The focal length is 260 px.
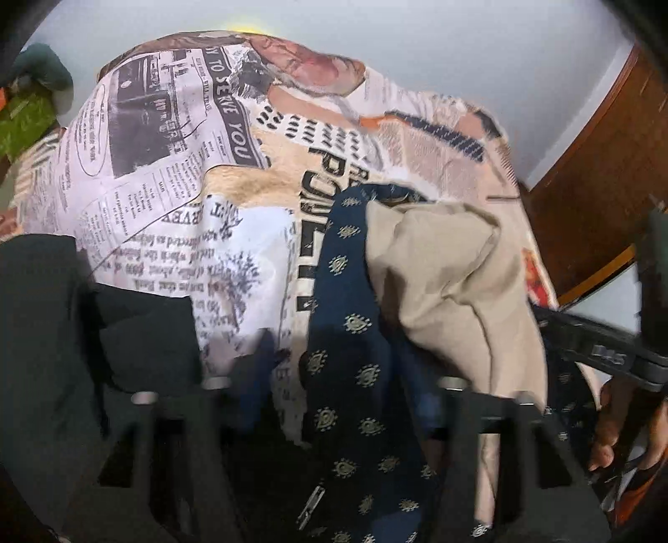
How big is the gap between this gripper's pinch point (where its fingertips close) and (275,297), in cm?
4.0

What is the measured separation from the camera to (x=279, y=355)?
12.5 centimetres

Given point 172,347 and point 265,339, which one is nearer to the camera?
point 265,339

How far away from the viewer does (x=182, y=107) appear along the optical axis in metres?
0.172

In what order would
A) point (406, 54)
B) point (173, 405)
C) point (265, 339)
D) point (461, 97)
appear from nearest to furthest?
point (173, 405) → point (265, 339) → point (406, 54) → point (461, 97)

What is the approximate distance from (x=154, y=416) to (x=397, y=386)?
9.2cm

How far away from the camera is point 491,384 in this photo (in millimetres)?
80

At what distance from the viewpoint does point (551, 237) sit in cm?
142.4

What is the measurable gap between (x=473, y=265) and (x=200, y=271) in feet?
0.493

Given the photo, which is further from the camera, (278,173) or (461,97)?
(461,97)

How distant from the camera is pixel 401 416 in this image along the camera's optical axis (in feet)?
0.307

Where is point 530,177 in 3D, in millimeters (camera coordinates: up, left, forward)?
(777, -1657, 1594)

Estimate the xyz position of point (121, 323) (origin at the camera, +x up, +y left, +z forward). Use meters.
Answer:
(-0.037, 0.145, 0.126)

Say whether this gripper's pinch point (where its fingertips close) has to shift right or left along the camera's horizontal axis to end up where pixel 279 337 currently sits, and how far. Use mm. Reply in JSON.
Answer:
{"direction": "left", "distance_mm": 29}

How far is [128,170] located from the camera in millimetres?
145

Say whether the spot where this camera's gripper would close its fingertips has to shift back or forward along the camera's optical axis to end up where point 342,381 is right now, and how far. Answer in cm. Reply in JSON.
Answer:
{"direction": "back", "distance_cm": 2.4}

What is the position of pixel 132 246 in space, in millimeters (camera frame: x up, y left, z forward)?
(17, 145, 142)

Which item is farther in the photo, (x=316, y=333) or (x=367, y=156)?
(x=367, y=156)

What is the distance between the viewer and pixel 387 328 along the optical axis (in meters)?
0.110

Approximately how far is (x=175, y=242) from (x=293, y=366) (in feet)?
0.377

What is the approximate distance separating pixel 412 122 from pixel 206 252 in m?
0.306

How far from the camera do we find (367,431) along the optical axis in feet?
0.313

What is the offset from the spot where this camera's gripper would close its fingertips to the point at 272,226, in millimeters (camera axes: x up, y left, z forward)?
(62, 40, 28)

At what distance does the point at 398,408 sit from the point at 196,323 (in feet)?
0.411

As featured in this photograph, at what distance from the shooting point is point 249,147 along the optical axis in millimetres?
196

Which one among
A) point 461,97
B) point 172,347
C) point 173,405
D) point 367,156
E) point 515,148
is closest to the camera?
point 173,405

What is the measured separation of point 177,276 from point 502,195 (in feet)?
1.571
